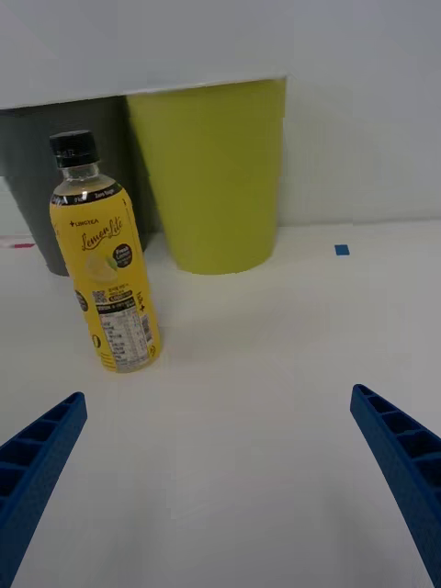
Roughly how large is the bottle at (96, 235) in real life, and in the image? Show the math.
Real size ≈ 20.7 cm
Endpoints: (73, 131), (127, 371)
Apparent size = √((127 − 73)² + (371 − 131)²) = 246 px
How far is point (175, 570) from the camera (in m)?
0.197
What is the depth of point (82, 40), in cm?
52.0
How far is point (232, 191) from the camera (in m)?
0.435
